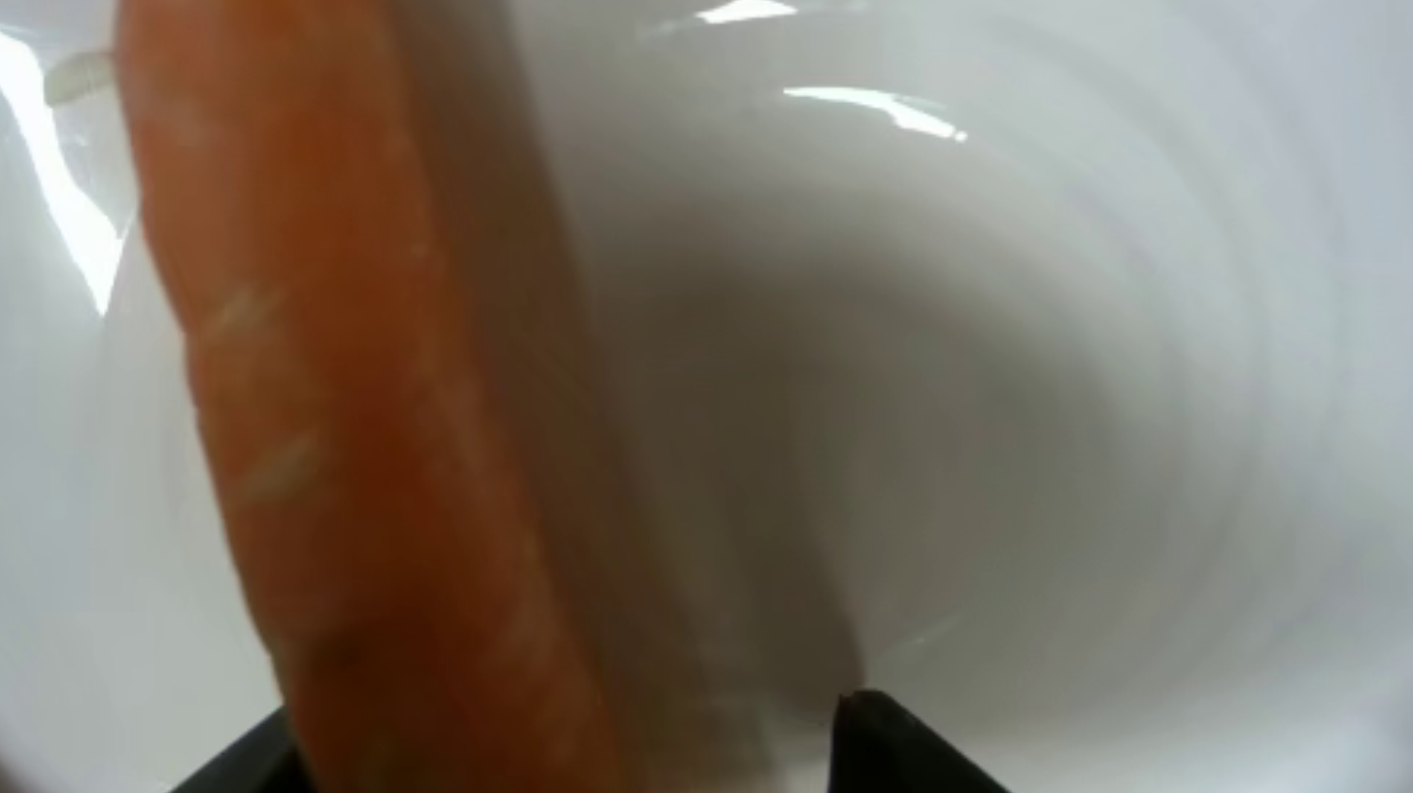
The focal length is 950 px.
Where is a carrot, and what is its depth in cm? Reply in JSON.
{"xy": [438, 683], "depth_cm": 7.5}
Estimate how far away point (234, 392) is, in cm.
7.1
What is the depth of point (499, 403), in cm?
8.3
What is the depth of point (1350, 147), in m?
0.075
